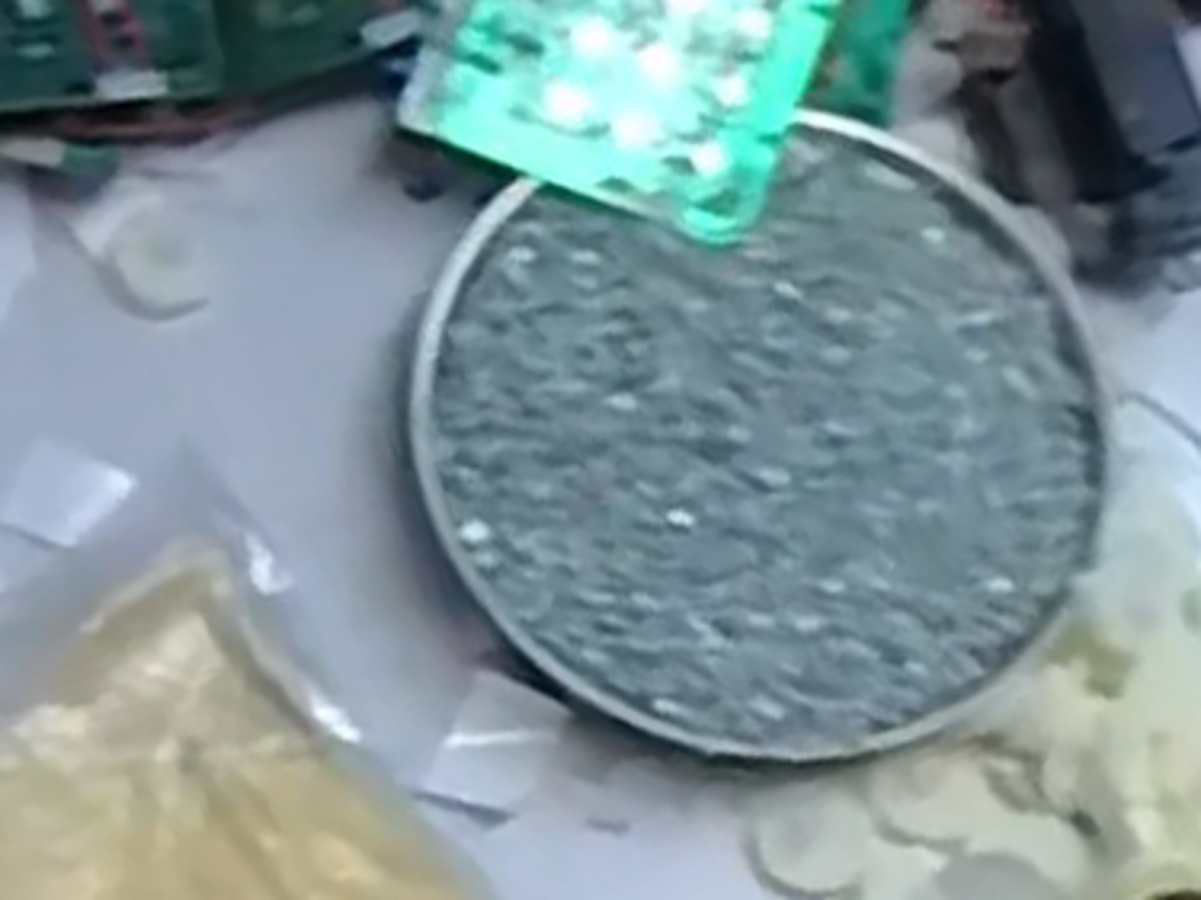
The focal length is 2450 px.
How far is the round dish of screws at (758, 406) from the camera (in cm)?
48.7
